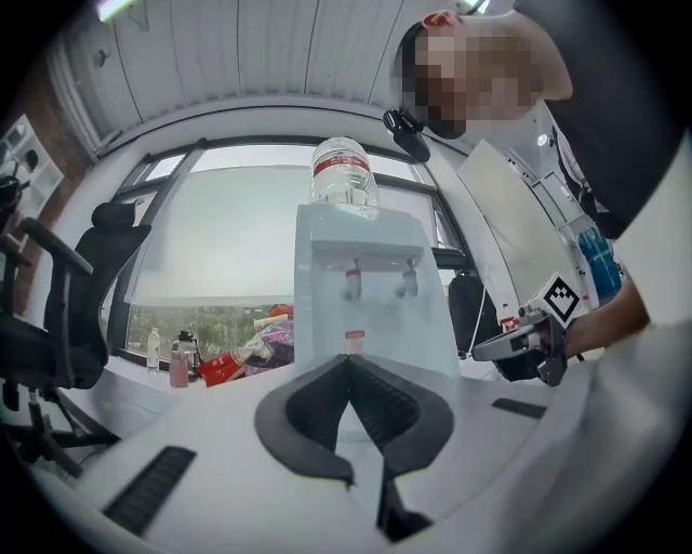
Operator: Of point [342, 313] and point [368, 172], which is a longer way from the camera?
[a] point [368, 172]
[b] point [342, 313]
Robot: [a]
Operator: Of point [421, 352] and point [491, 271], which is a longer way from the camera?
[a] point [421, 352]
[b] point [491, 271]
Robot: [b]
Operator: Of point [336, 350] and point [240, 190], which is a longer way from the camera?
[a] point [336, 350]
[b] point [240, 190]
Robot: [b]
